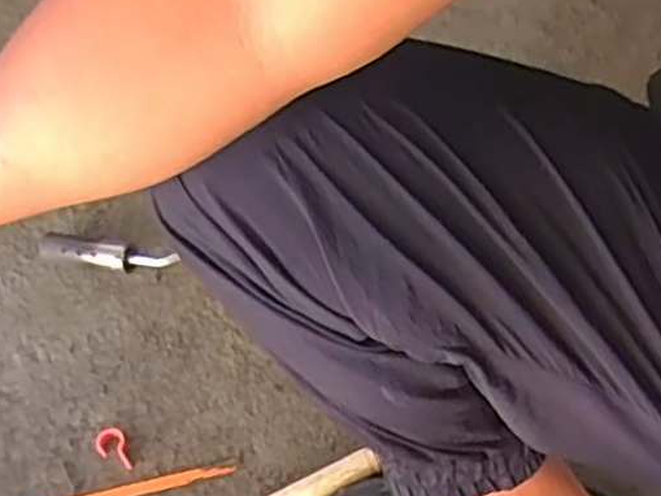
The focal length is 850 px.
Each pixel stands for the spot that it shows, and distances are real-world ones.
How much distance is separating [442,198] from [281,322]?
0.105m

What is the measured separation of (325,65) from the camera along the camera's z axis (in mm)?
323

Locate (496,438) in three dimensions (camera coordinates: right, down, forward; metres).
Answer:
(0.102, 0.117, 0.518)

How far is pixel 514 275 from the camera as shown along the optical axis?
398mm

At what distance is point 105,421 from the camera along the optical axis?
80.5 cm

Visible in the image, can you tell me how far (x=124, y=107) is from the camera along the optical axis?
1.072ft

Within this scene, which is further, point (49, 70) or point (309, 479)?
point (309, 479)

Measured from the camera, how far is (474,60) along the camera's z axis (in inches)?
17.15

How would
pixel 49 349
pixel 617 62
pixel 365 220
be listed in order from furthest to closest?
pixel 617 62 → pixel 49 349 → pixel 365 220

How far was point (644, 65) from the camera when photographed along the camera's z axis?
41.59 inches

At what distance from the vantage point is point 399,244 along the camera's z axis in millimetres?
388

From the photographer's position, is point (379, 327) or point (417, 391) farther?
point (417, 391)

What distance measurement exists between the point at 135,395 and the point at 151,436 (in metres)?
0.047

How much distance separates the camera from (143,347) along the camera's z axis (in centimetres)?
85.3

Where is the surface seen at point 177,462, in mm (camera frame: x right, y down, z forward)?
(-142, 200, 785)

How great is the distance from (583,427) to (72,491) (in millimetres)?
518

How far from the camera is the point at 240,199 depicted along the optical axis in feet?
1.226

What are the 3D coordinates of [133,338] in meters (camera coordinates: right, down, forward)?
(-0.199, 0.091, 0.858)

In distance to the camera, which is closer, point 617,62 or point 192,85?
point 192,85

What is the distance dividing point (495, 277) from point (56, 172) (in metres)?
0.199

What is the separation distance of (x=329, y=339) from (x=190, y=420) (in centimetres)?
42.0

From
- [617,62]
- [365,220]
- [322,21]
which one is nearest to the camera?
[322,21]

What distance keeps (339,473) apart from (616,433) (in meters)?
0.366
